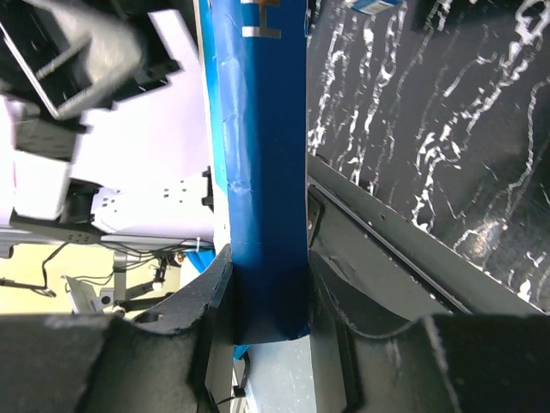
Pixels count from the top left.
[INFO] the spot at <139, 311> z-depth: 141 centimetres
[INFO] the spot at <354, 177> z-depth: 43 centimetres
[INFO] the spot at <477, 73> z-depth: 27 centimetres
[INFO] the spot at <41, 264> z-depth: 85 centimetres
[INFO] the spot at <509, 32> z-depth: 25 centimetres
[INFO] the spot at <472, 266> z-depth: 26 centimetres
